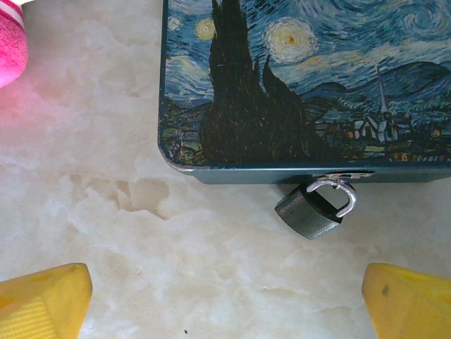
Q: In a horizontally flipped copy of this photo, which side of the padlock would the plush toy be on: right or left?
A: Right
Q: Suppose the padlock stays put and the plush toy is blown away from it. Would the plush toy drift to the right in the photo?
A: No
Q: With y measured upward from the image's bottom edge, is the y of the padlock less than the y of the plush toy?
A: Yes
